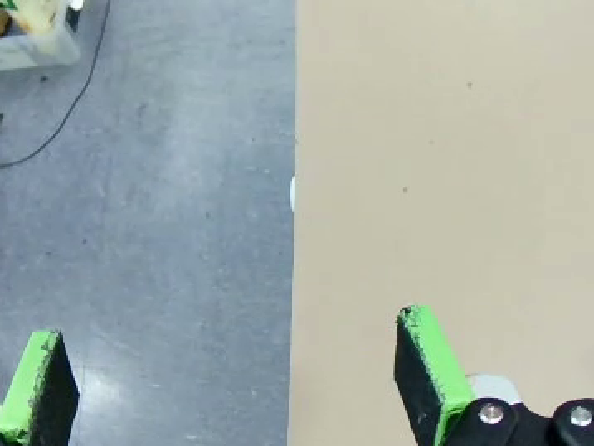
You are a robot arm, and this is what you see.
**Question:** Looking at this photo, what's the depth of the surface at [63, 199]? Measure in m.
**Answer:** Looks like 1.55 metres.

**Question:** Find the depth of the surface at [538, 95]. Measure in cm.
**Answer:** The surface at [538, 95] sits about 42 centimetres away.

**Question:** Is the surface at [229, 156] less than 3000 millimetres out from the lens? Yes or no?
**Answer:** yes

